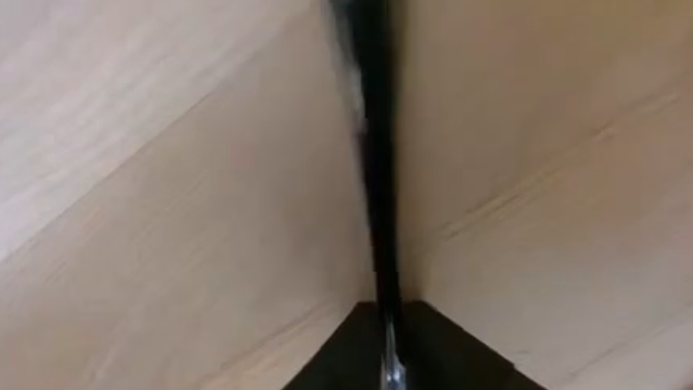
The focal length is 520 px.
real distance the spot at 165,262 to the thin black utensil seen at 368,130:
51 millimetres
straight-line distance the spot at 628,187 to the spot at 269,181:
67 millimetres
the spot at 165,262 depth (from camera):
106 millimetres
the spot at 577,298 to the spot at 229,34 straight line:
84 millimetres
the thin black utensil seen at 368,130 distance from viewpoint:
93 millimetres
sensor-to-spot at 513,280 distance:
103 millimetres
spatial distance the spot at 586,291 to the spot at 513,280:
15 millimetres
depth to the spot at 229,34:
90 millimetres
